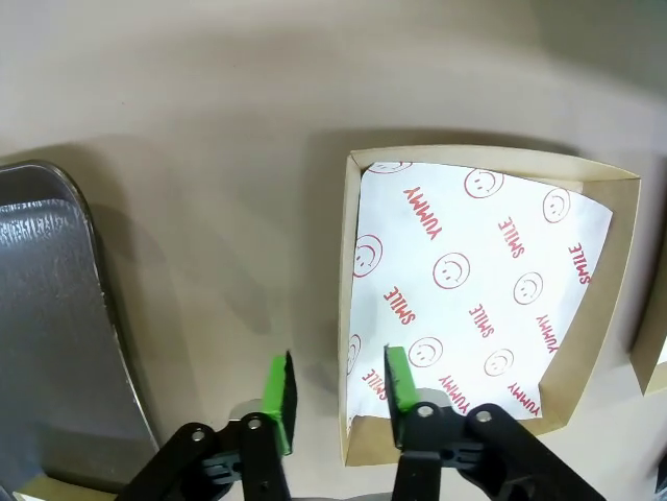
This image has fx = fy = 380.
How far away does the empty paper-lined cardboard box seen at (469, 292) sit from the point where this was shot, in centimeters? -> 16.6 centimeters
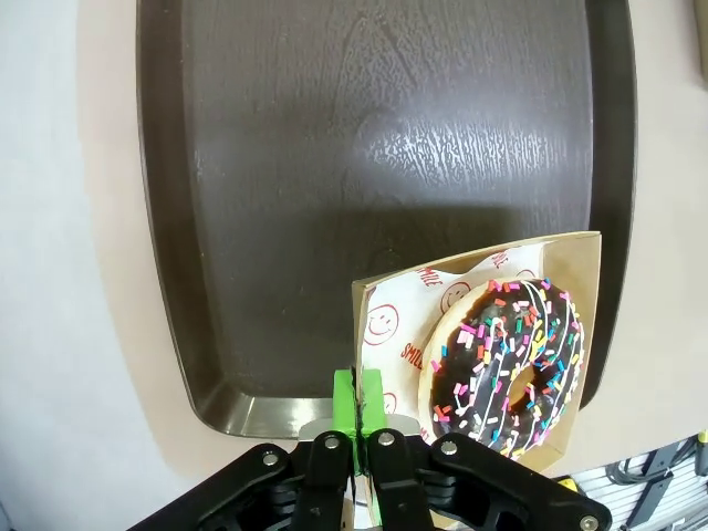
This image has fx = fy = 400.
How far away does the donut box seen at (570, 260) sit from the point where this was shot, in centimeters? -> 17.8 centimeters
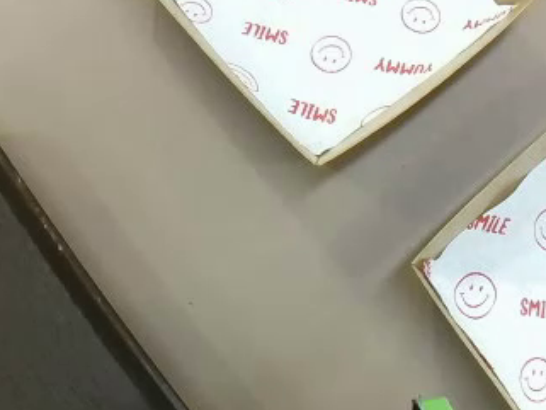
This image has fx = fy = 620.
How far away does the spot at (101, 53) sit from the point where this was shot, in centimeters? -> 27.2 centimeters
